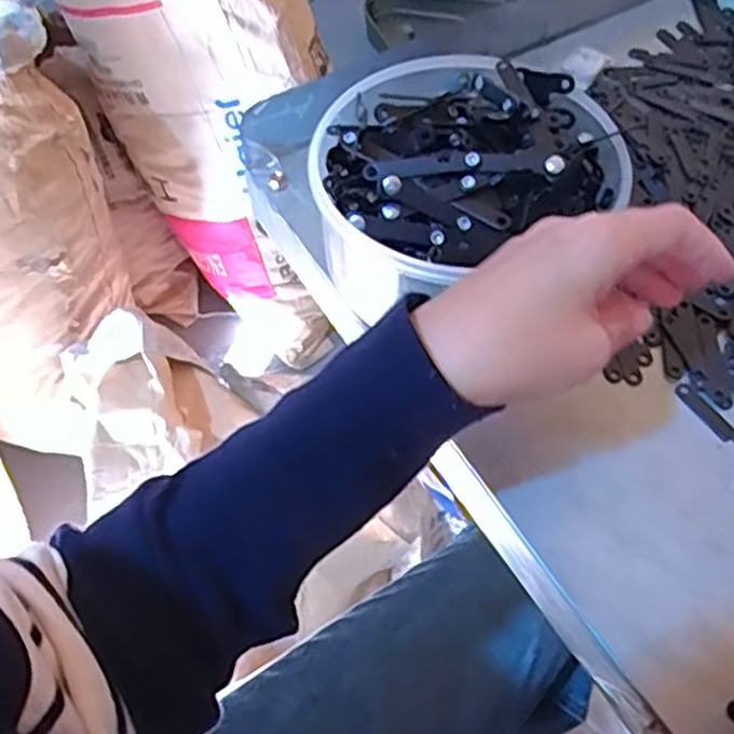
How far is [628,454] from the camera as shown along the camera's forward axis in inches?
13.89

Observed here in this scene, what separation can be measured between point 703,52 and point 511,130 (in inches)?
9.11

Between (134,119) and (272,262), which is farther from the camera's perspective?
(272,262)

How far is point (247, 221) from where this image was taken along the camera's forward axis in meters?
1.251

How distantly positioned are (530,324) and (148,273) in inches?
50.12

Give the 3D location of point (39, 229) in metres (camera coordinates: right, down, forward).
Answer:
(-0.419, -0.176, 0.998)

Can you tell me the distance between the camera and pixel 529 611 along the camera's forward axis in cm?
52.5

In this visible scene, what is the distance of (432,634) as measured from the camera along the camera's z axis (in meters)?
0.513

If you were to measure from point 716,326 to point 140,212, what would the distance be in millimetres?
1185

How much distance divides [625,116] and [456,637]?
347 millimetres

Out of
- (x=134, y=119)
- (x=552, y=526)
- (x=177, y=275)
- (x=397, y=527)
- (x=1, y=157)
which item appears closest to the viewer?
(x=552, y=526)

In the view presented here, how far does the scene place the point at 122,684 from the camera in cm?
28.5

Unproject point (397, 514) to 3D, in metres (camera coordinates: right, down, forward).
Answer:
(0.042, 0.200, 1.059)

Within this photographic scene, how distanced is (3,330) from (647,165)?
0.875m

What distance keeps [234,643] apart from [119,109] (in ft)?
3.472

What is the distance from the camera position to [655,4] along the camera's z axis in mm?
552

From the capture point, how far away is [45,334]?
3.519ft

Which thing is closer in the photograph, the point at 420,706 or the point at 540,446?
the point at 540,446

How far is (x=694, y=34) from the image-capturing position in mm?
529

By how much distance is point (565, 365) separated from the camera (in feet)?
0.871

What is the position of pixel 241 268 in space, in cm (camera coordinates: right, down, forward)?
(-21.3, -16.7, 132.0)

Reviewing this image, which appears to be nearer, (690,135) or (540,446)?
(540,446)

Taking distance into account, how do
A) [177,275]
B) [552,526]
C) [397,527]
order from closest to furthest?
[552,526], [397,527], [177,275]
